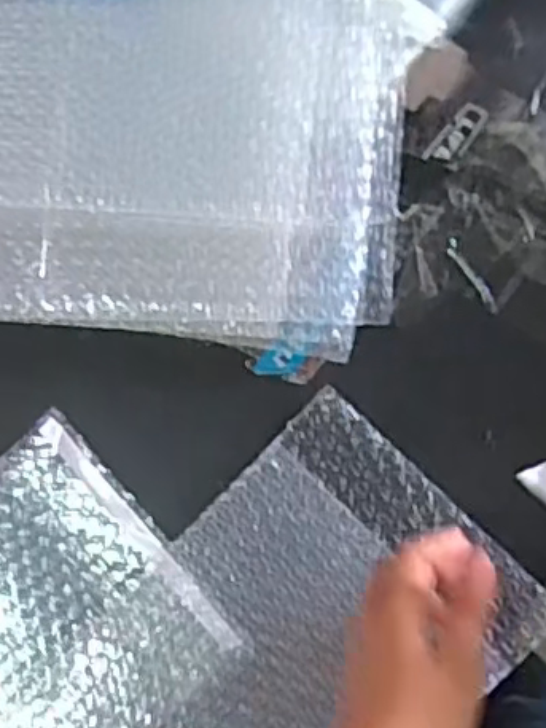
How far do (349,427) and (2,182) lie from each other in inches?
9.56

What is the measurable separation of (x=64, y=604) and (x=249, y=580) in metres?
0.114

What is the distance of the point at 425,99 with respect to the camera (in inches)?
22.10

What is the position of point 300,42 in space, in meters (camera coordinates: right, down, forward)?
(0.013, -0.173, 0.535)

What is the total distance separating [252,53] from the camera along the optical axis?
0.533 meters

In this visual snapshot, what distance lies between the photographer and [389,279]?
0.544 meters

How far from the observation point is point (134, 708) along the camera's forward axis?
0.498 meters

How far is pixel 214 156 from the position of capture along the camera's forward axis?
52.3 centimetres

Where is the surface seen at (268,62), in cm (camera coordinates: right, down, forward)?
(-0.5, -16.2, 53.2)

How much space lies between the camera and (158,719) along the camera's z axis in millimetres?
496

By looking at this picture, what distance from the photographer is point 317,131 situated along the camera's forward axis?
0.529 metres

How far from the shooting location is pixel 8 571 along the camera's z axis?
0.525 m

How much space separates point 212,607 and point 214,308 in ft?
0.564

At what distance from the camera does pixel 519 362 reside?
1.757 ft

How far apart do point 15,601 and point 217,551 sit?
0.129m

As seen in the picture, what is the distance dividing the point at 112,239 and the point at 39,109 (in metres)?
0.081

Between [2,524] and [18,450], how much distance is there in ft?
0.155

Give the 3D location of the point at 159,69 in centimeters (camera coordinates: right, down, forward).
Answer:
(-6.5, -16.1, 53.0)

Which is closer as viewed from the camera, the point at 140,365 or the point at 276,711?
the point at 276,711
